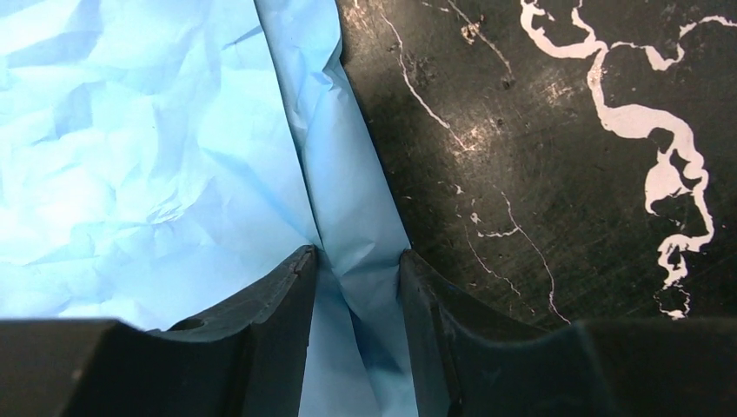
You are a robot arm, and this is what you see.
Give me the depth of the surface at (359, 65).
(A) 12.9 cm
(B) 6.2 cm
(C) 2.9 cm
(A)
Does the gap between the lens and the surface at (332, 377) exceed 30 cm?
(A) No
(B) Yes
(A)
Between the surface at (514, 400) and the surface at (546, 120), how far is it?
(A) 11.2 cm
(B) 5.8 cm
(A)
Work out how far the surface at (154, 122) is from the camera's viewpoint.
(A) 13.6 cm
(B) 7.3 cm
(C) 25.3 cm
(D) 3.9 cm
(A)
